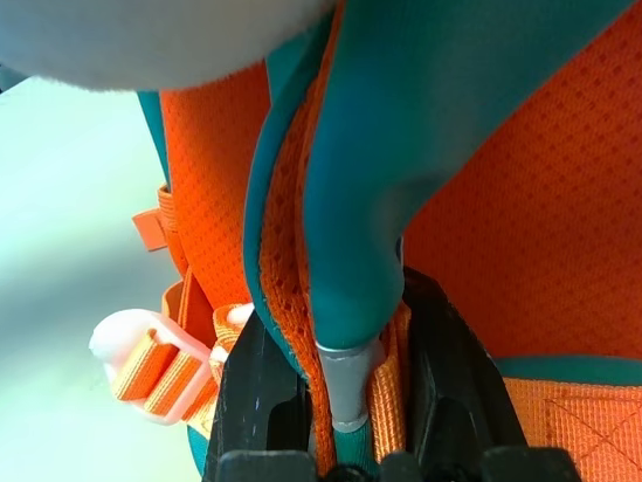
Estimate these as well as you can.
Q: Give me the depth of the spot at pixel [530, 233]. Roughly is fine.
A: Approx. 0.11 metres
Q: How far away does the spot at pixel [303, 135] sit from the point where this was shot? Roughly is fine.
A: Approx. 0.07 metres
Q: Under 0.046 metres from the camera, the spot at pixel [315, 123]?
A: No
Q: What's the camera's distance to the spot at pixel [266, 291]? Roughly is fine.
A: Approx. 0.08 metres
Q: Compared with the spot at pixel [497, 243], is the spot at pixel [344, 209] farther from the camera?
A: No
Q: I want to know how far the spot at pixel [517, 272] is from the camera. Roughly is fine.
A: Approx. 0.12 metres
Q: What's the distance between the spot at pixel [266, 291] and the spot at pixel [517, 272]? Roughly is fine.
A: Approx. 0.07 metres
